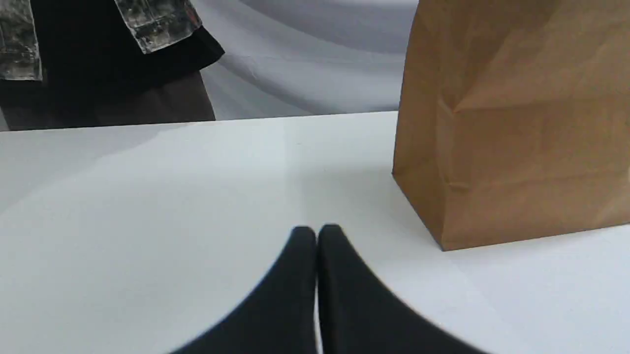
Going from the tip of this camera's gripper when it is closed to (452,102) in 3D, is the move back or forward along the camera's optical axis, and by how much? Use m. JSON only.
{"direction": "forward", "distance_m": 0.226}

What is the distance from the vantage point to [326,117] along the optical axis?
2.262ft

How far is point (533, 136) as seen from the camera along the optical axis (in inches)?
14.10

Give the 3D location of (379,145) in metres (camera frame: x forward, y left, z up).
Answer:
(0.599, -0.095, 0.007)

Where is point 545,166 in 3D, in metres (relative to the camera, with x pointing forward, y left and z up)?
(0.375, -0.197, -0.013)

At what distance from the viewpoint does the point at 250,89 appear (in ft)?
4.320

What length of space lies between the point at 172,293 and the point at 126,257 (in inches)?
2.87

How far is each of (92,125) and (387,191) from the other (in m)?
0.525

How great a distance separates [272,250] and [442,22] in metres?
0.249

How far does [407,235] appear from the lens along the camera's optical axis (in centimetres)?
43.1

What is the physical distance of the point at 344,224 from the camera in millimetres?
449

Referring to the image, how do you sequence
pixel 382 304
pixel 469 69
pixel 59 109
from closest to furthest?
pixel 382 304 → pixel 469 69 → pixel 59 109

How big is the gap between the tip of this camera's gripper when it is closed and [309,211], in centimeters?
35.2

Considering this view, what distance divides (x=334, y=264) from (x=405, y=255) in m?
0.330

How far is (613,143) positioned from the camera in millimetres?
371

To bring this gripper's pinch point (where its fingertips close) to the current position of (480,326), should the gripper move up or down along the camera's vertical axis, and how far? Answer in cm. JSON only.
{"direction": "down", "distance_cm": 10.1}

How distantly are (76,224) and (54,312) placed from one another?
124mm

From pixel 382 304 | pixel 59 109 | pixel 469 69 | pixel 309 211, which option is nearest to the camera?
pixel 382 304

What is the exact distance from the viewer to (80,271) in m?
0.399

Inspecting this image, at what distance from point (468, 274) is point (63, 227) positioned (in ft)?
1.301

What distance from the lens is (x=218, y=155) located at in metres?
0.591

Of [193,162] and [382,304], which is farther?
[193,162]

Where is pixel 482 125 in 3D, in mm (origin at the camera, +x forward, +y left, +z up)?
(349, -135, 20)

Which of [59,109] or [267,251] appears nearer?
[267,251]

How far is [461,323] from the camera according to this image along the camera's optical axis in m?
0.337

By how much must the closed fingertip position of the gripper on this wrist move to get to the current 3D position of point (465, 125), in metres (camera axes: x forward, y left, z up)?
(0.227, -0.120, 0.050)

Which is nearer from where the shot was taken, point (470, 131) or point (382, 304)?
point (382, 304)
